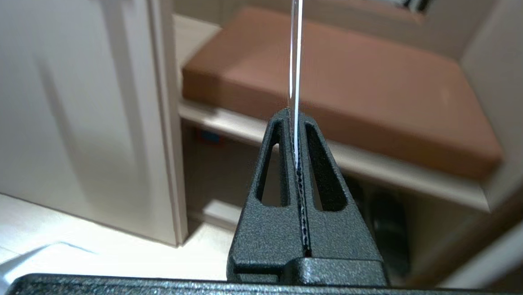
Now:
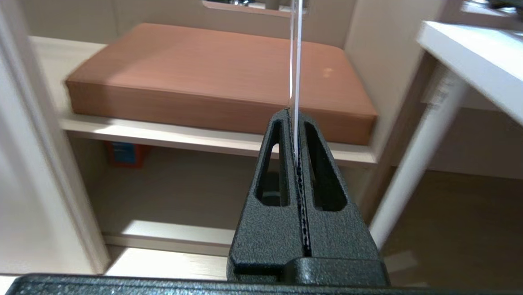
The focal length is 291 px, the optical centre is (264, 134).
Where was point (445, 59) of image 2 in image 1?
out of view
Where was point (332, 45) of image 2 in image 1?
[446, 56]
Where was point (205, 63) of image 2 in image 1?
[314, 64]
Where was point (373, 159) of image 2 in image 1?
[485, 205]
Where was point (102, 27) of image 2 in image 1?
[207, 5]
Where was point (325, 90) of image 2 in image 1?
[443, 117]
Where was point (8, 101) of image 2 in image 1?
[145, 91]
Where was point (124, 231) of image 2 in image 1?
[204, 208]
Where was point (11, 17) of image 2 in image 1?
[165, 16]
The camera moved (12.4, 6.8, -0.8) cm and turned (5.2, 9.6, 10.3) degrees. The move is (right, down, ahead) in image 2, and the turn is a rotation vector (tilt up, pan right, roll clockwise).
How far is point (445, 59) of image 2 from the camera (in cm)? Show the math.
Same point in image 1: out of view, so can't triangulate
Depth ≈ 40.1 cm
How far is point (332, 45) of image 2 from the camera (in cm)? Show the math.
Same point in image 1: (446, 56)
Lens distortion: small
Without the rotation = (446, 56) rotated by (-5.2, -9.6, -10.3) degrees = (369, 65)
Parallax in x = 369 - 332 = 37 px
Pixels from centre = 369 - 264 = 105 px
Depth = (focal length × move right - pixels from centre × move ahead) / parallax = (291 × 12.4 - 105 × (-0.8)) / 37 = (3608.4 - (-84)) / 37 = 3692.4 / 37 = 99.8 cm
